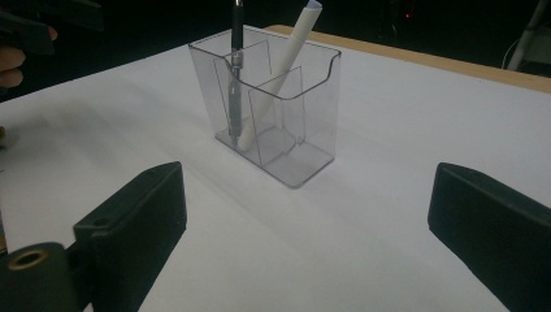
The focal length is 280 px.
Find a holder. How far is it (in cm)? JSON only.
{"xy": [291, 124], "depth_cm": 20.2}
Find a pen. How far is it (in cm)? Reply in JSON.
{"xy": [234, 91], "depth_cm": 23.1}
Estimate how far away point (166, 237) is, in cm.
7.7
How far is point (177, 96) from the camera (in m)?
0.401
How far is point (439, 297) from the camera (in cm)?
16.6
